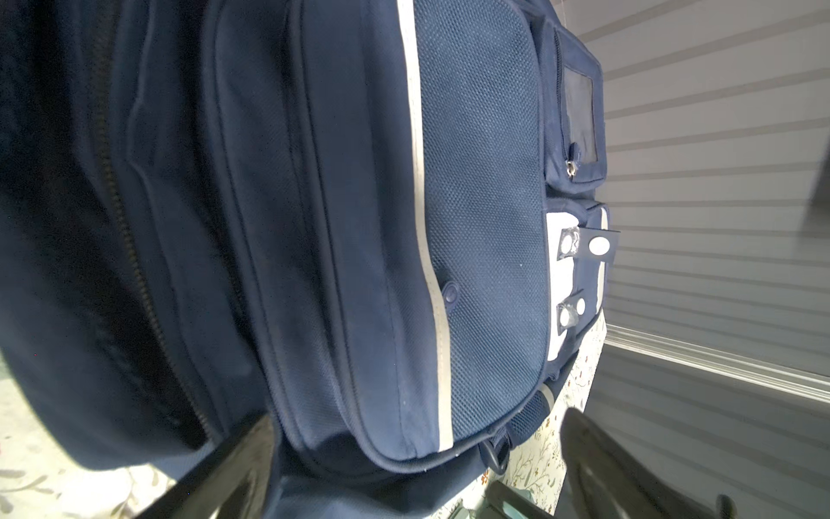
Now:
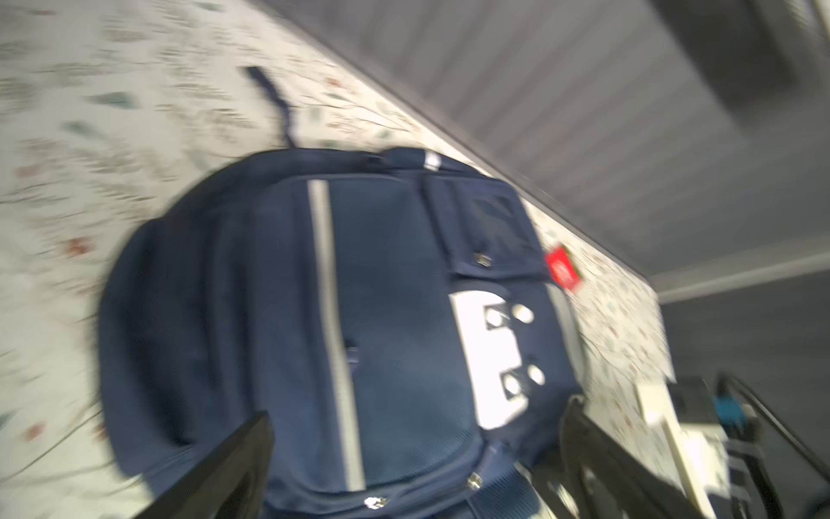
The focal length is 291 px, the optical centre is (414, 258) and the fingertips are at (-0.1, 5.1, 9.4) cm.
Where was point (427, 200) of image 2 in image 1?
[539, 59]
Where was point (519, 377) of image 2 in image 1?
[570, 308]
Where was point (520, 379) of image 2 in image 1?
[570, 309]
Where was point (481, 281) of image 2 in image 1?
[566, 199]
